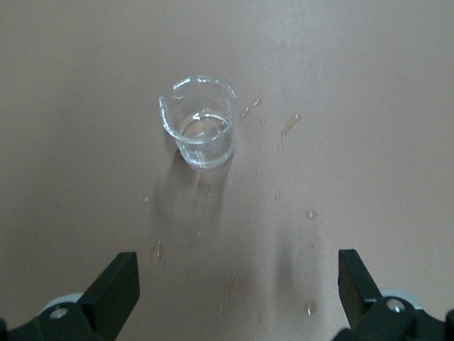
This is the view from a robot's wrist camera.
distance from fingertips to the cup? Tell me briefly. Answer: Measured at the fingertips, my distance to the cup is 0.150 metres.
